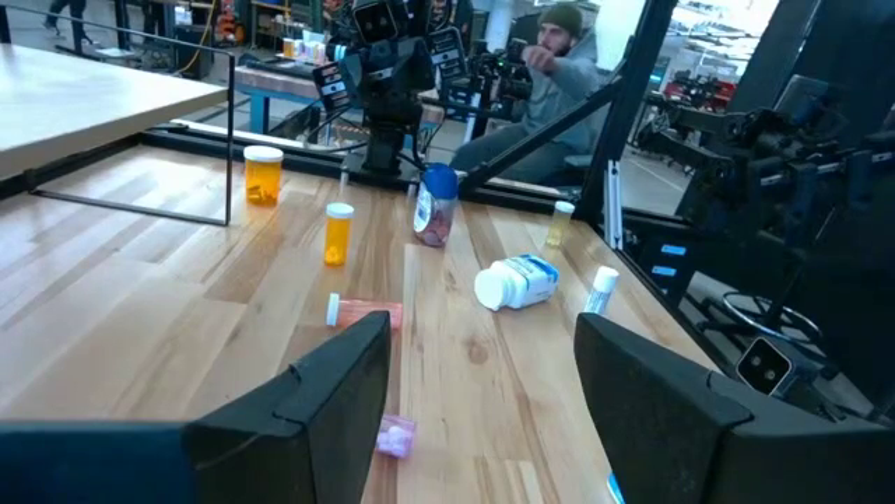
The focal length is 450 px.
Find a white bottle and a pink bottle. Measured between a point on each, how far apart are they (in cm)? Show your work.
White bottle: pixel (518, 284), depth ~ 45.5 cm
Pink bottle: pixel (346, 310), depth ~ 40.6 cm
Gap in the image plane ~ 16.3 cm
Depth gap = 45.5 - 40.6 = 4.9 cm
Total distance = sqrt(gap in the image plane**2 + depth gap**2) = sqrt(16.3**2 + 4.9**2) = 17.0 cm
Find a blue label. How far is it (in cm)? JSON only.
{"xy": [669, 249], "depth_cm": 83.5}
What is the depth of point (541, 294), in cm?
48.3
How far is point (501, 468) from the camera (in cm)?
29.0
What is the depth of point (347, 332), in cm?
9.1
